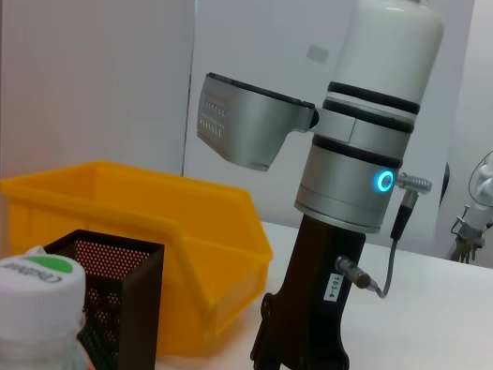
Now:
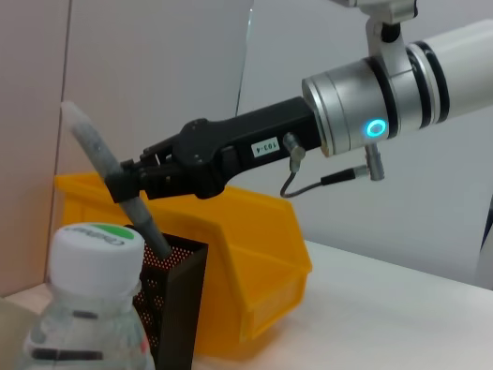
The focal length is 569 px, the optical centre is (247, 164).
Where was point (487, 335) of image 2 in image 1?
[447, 307]
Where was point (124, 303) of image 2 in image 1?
[66, 339]
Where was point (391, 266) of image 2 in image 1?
hidden
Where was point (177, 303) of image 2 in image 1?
[135, 310]
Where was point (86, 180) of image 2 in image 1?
[32, 182]
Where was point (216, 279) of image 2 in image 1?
[175, 278]
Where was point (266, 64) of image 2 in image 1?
[216, 45]
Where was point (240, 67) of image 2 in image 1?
[189, 50]
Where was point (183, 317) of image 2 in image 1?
[142, 322]
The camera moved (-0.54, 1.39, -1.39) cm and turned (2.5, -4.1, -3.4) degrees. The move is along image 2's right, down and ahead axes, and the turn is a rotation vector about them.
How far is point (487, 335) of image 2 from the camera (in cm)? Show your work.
In image 1: (447, 307)
Lens distortion: small
With the camera's turn undone = (447, 307) rotated by (-2.5, 4.1, 3.4) degrees = (487, 352)
Shift in y = 352 - 335 = 17 px
Pixels from centre = 352 - 164 = 188 px
Depth = (focal length × move down - pixels from centre × move ahead) / shift = (569 × 1.39 - 188 × (-1.39)) / 17 = (790.91 - (-261.32)) / 17 = 1052.23 / 17 = 61.9 cm
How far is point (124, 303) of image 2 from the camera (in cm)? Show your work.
In image 1: (66, 339)
Lens distortion: small
With the camera's turn undone = (66, 339) rotated by (-2.5, 4.1, 3.4) degrees = (97, 353)
Shift in y = 353 - 303 = 50 px
Pixels from centre = 353 - 164 = 189 px
Depth = (focal length × move down - pixels from centre × move ahead) / shift = (569 × 1.39 - 189 × (-1.39)) / 50 = (790.91 - (-262.71)) / 50 = 1053.62 / 50 = 21.1 cm
